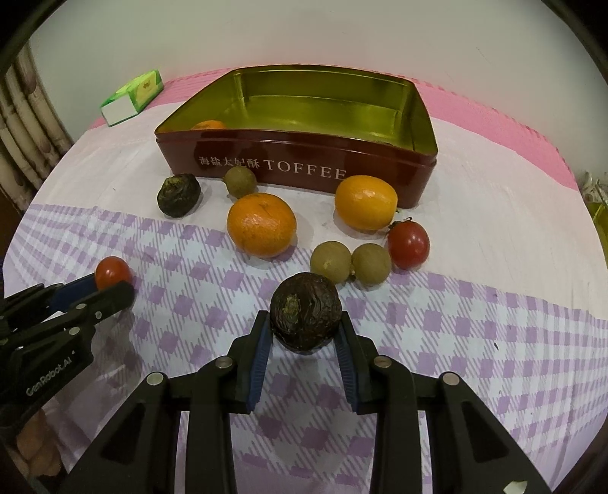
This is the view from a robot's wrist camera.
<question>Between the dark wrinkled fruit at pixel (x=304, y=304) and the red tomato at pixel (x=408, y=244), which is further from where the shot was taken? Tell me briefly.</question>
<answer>The red tomato is further away.</answer>
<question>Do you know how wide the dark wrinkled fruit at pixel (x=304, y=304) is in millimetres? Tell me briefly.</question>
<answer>Maybe 34 mm.</answer>
